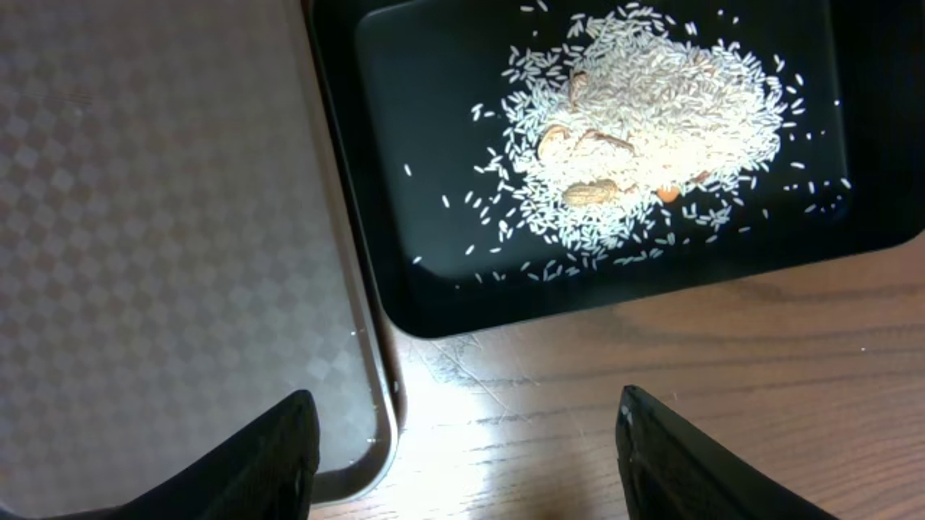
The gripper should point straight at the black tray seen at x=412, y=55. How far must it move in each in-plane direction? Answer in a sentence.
The move is 2.6 cm left and 6.6 cm up.
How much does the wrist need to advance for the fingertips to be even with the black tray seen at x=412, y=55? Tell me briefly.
Roughly 20.7 cm.
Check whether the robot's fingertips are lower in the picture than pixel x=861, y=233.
Yes.
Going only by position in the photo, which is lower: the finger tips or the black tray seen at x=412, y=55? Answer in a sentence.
The finger tips are lower in the photo.
